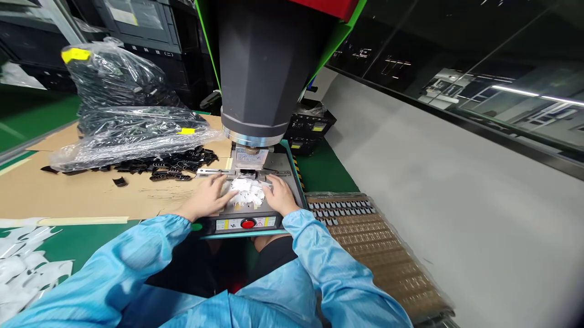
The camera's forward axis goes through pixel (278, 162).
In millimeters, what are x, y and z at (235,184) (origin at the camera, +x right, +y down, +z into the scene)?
(-145, 97, 490)

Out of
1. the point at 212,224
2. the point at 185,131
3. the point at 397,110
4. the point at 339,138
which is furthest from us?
the point at 339,138

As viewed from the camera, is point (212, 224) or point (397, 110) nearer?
point (212, 224)

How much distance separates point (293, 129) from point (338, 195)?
0.979 meters

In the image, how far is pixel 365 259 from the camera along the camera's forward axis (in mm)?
1250

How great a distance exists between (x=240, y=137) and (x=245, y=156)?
8.5 cm

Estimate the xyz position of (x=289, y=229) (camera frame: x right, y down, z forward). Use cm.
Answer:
(2.8, 23.5, 38.3)

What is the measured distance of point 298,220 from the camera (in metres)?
0.375

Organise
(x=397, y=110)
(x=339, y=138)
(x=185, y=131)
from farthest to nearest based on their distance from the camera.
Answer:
1. (x=339, y=138)
2. (x=397, y=110)
3. (x=185, y=131)

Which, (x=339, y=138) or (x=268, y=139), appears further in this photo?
(x=339, y=138)

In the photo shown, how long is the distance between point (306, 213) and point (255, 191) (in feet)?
0.616

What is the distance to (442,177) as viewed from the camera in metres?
1.631

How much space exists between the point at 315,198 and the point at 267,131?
2.347ft

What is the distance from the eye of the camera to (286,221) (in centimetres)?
39.1

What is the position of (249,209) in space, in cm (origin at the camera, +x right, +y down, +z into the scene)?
(-9.1, 19.4, 45.2)

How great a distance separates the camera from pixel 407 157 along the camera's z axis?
4.951 ft

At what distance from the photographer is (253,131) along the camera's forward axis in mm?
275

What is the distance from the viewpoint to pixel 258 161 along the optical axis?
0.416m

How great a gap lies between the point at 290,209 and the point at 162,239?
11.29 inches

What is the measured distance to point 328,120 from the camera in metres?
1.562

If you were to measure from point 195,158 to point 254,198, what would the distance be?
0.285 meters

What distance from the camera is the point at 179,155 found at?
20.56 inches

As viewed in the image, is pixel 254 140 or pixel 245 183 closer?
pixel 254 140
